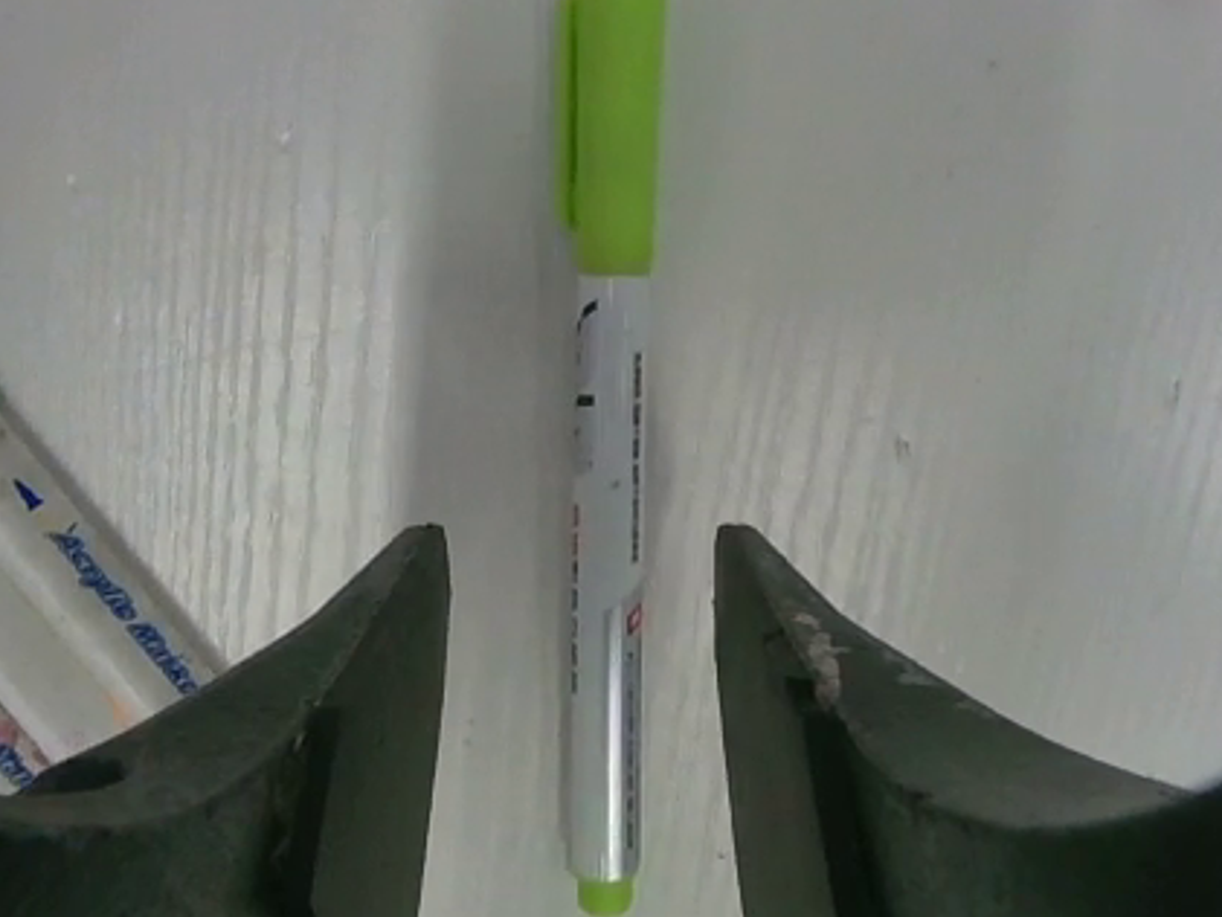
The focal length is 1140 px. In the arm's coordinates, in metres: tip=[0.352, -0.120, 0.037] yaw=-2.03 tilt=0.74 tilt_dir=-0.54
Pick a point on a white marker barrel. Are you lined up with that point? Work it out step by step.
White marker barrel: pixel (611, 552)
Where the gripper would land if lowered vertically: (571, 522)
Error right in the picture ≈ 0.006 m
Error up in the picture ≈ -0.005 m
Picture right, in the arm's axes = (cos(yaw), sin(yaw)) = (cos(-2.03), sin(-2.03)) = (-0.443, -0.896)
Picture up, in the arm's axes = (-sin(yaw), cos(yaw)) = (0.896, -0.443)
Move = error right · picture right + error up · picture up = 0.006 · (-0.443, -0.896) + (-0.005) · (0.896, -0.443) = (-0.007, -0.003) m
Target = tip + move = (0.352, -0.120) + (-0.007, -0.003) = (0.345, -0.123) m
Length of the move = √((-0.007)² + (-0.003)²) = 0.008 m
Lined up (within 0.02 m)? 0.008 < 0.02, so yes
